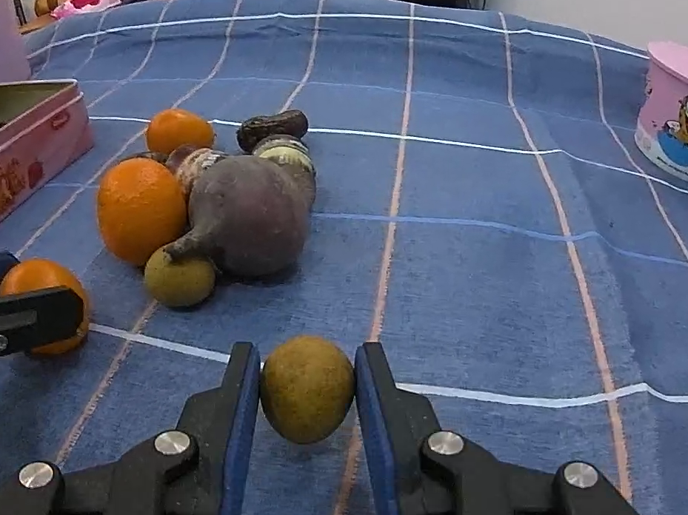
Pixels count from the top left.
**Question:** Do you know how wide the small yellow-green round fruit located at (180, 284) is? No need to be exact. Don't use digits.
**Answer:** Three centimetres.

